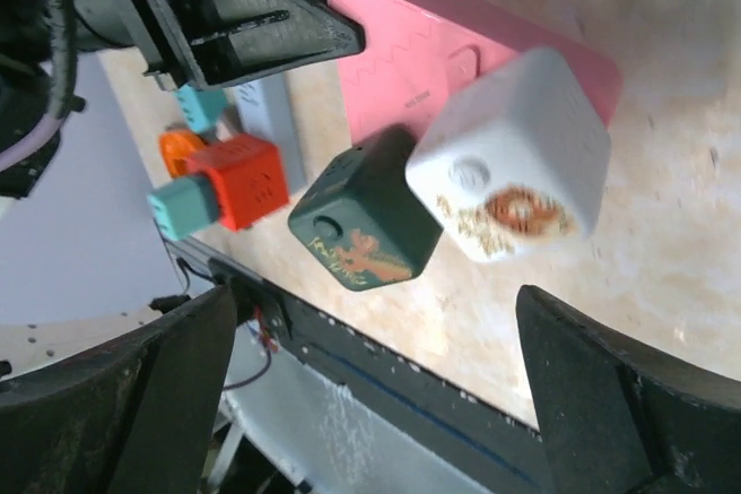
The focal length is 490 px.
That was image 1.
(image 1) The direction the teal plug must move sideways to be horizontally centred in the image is right.
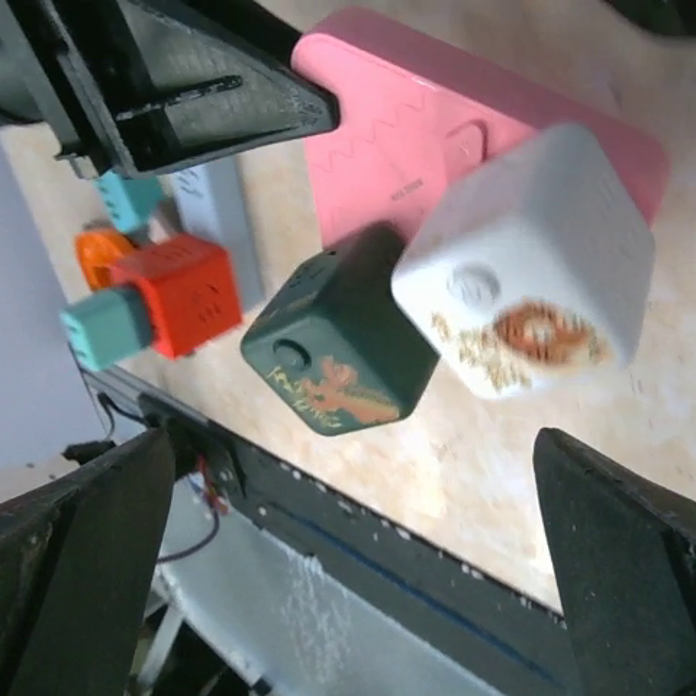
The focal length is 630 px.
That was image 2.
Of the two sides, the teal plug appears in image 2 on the left.
